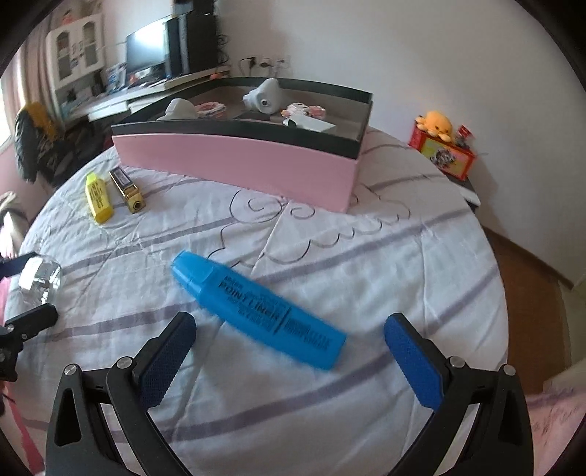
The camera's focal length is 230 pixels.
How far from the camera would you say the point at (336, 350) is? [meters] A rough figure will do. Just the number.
0.09
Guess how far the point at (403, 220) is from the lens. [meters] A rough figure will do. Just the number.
0.16
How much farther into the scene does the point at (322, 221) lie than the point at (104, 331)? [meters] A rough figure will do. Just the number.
0.06
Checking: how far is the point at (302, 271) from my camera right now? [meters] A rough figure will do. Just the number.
0.13
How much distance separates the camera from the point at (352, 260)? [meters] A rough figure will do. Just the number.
0.14
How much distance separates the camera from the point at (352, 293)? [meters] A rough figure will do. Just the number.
0.12
